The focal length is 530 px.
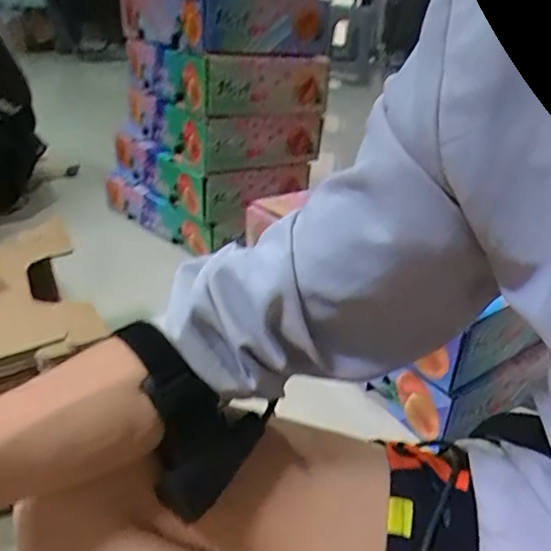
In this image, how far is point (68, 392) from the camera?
0.27 m

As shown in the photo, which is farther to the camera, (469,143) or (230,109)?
(230,109)

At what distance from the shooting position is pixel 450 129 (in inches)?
9.17

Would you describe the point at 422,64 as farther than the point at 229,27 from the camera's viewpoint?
No

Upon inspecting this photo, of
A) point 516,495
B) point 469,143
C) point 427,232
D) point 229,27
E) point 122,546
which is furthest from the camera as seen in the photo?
point 229,27

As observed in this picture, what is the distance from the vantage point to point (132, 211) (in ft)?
3.94

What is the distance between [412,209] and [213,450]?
177 millimetres

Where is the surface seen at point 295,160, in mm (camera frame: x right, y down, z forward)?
(39, -226, 1046)

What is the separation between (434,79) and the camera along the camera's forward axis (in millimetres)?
235

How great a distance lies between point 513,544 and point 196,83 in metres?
0.83

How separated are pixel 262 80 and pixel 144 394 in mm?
779

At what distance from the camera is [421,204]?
0.25 meters

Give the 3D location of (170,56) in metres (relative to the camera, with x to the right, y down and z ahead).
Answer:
(-0.202, -0.422, 1.020)

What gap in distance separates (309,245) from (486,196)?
9.2 centimetres

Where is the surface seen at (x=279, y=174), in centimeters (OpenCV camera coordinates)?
(0.9, -19.8, 103.9)

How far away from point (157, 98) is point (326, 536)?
92.5 cm

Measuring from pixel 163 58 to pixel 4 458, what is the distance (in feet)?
3.08

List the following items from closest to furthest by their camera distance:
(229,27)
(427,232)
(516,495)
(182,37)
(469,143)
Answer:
(469,143) → (427,232) → (516,495) → (229,27) → (182,37)

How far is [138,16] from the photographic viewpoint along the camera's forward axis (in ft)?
3.81

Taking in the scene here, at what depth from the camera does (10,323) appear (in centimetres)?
51.5

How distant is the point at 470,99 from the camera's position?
0.759 ft

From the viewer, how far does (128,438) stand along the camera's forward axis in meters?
0.28

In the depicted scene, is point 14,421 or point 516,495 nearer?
point 14,421
